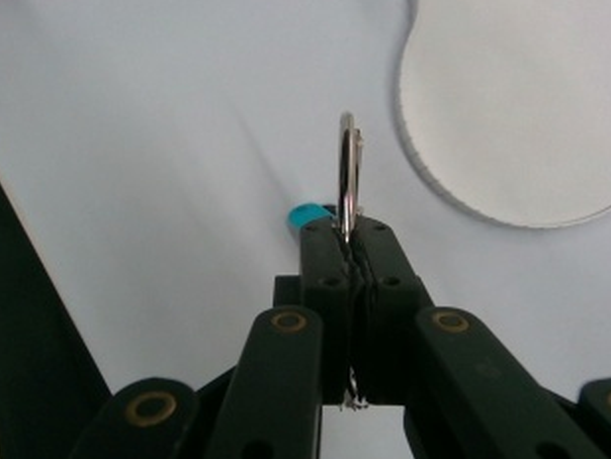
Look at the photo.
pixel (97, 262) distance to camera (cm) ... 27.4
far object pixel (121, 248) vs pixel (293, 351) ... pixel (121, 248)
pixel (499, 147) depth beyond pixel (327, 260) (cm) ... 16.5
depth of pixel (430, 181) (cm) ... 26.4
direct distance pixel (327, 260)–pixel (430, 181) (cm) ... 18.9
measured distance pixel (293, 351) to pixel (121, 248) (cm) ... 23.8
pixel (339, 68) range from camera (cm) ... 27.5
